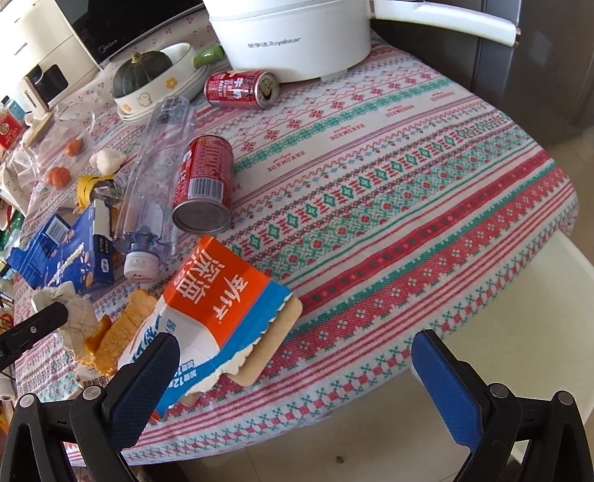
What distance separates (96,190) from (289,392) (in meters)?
0.287

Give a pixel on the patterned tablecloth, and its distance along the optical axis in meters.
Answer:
(371, 185), 0.231 meters

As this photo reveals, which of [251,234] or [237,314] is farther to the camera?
[251,234]

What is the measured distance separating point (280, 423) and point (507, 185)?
0.279 meters

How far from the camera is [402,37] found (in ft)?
1.506

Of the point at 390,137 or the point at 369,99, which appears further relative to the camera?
the point at 369,99

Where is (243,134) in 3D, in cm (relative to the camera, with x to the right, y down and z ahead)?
(-6.4, -13.7, 30.3)

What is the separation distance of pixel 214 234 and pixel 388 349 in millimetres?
176

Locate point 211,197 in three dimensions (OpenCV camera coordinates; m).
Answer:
(-0.068, -0.041, 0.208)

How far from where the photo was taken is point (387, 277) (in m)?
0.193

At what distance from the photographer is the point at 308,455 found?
0.399 m

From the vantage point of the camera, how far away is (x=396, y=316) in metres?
0.179

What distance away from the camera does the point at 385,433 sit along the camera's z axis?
38.9 cm

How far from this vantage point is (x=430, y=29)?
36.6cm

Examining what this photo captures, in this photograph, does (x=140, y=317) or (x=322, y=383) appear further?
(x=140, y=317)

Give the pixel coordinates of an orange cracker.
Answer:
(122, 330)

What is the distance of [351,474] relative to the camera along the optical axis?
0.368 meters

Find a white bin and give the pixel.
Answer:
[550, 297]

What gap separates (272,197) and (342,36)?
229 mm

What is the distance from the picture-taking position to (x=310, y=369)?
0.579 ft
